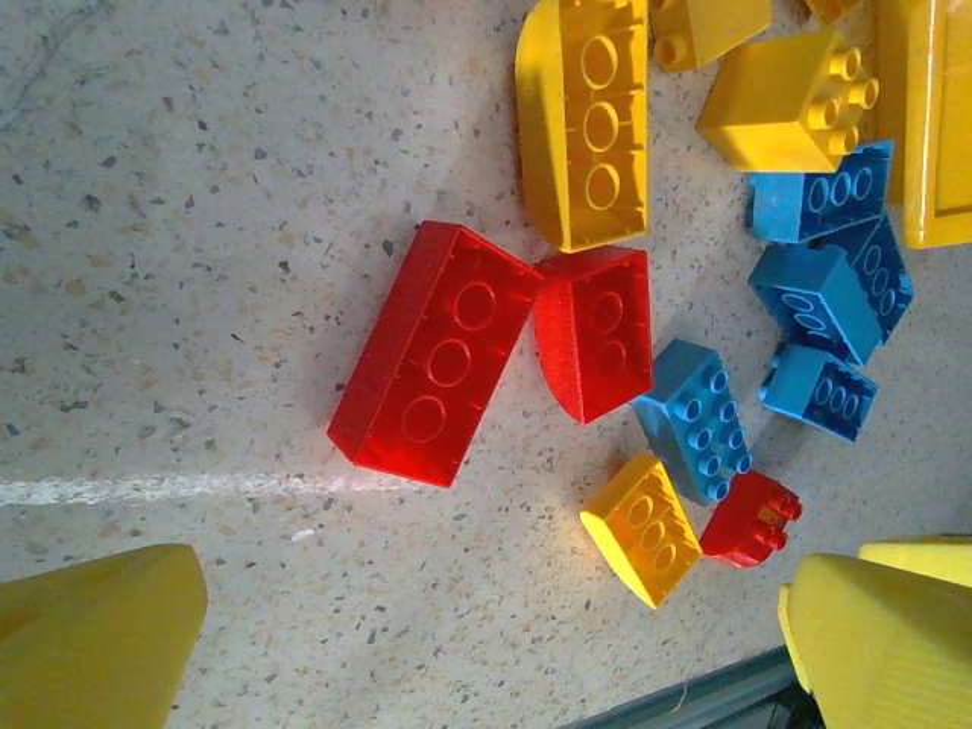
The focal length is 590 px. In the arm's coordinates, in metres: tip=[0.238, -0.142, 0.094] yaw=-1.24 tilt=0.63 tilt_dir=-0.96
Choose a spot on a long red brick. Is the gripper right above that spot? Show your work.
Long red brick: pixel (433, 351)
Spot straight below the gripper: (339, 435)
Offset right in the image: about 0.025 m
Offset up in the image: about 0.018 m
Image right, in the arm's axes = (cos(yaw), sin(yaw)) = (cos(-1.24), sin(-1.24)) = (0.325, -0.946)
Image up, in the arm's axes = (-sin(yaw), cos(yaw)) = (0.946, 0.325)
Move = offset right * image right + offset up * image up = 0.025 * (0.325, -0.946) + 0.018 * (0.946, 0.325) = (0.025, -0.018) m
Target = tip + move = (0.238, -0.142) + (0.025, -0.018) = (0.263, -0.160) m
Distance to move = sqrt(0.025^2 + (-0.018)^2) = 0.031 m
Lined up (within 0.02 m)? 0.031 >= 0.02, so no
